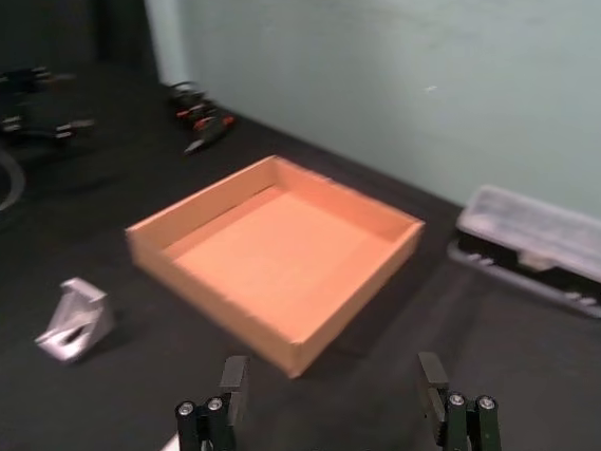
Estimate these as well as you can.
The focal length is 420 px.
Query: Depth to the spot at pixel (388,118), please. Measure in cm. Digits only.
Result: 83.8
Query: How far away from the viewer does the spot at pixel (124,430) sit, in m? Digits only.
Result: 0.273
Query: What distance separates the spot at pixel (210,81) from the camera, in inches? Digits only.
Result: 44.5
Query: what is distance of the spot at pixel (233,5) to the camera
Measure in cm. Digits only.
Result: 95.8
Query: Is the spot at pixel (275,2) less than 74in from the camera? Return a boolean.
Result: true
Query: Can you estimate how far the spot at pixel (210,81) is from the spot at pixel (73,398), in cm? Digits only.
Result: 99.0
